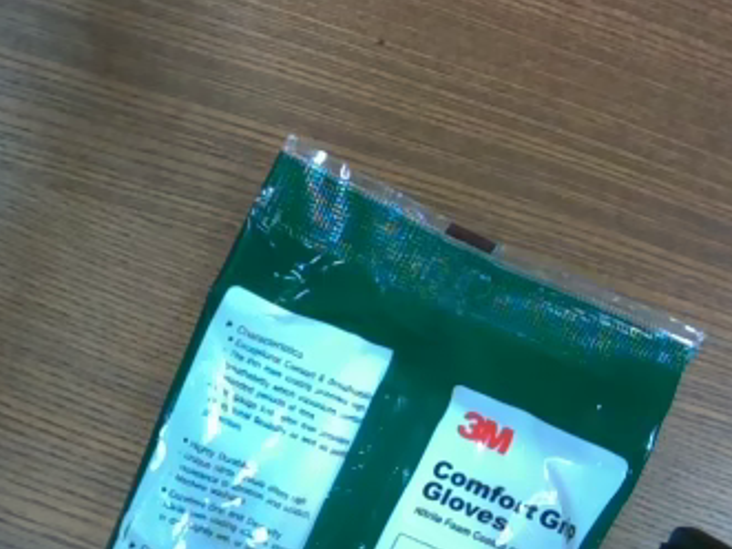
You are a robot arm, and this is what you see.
Find the distance between the point at (21, 169) and the camera. -> 20.4 centimeters.
Find the distance between the point at (664, 541) and the camera. -> 23.5 centimeters.
Find the distance between the point at (465, 125) and the camera. -> 22.9 centimeters.
Find the distance between the point at (487, 25) and the camera. -> 23.1 centimeters.
Find the distance between the point at (262, 306) and the camera. -> 20.6 centimeters.
Find the distance between the point at (354, 364) and the camera. -> 20.8 centimeters.
